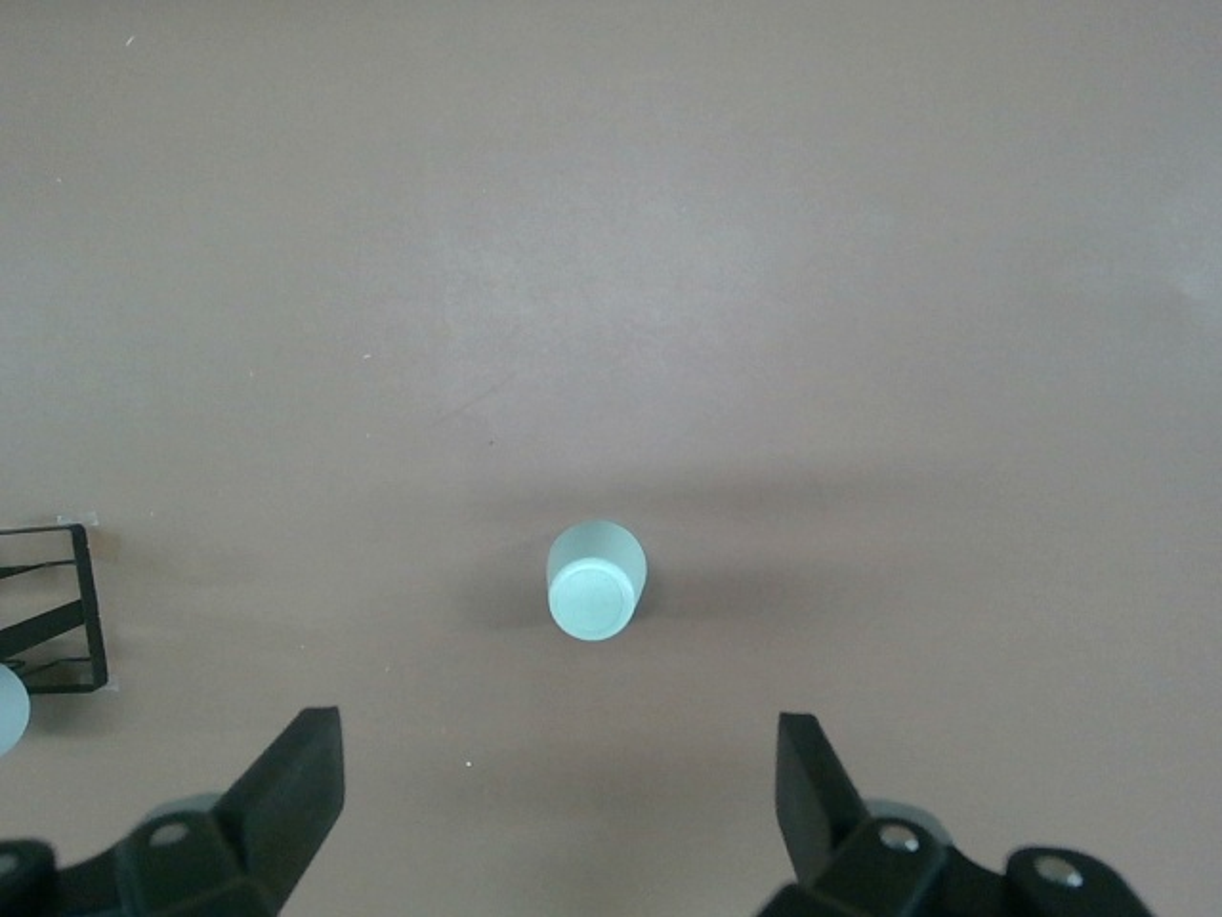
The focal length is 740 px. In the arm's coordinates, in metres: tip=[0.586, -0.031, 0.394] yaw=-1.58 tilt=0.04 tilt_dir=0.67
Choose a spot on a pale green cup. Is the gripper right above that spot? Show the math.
Pale green cup: pixel (594, 583)
Where the gripper would land: (609, 495)
Gap right in the image ≈ -0.008 m
Gap up in the image ≈ -0.047 m
Image right, in the arm's axes = (cos(yaw), sin(yaw)) = (cos(-1.58), sin(-1.58)) = (-0.009, -1.000)
Image up, in the arm's axes = (-sin(yaw), cos(yaw)) = (1.000, -0.009)
Move = gap right · image right + gap up · image up = -0.008 · (-0.009, -1.000) + (-0.047) · (1.000, -0.009) = (-0.047, 0.008) m
Target = tip + move = (0.586, -0.031) + (-0.047, 0.008) = (0.539, -0.023) m
Distance to move = √((-0.047)² + 0.008²) = 0.048 m
Lined up (within 0.02 m)? 0.048 ≥ 0.02, so no
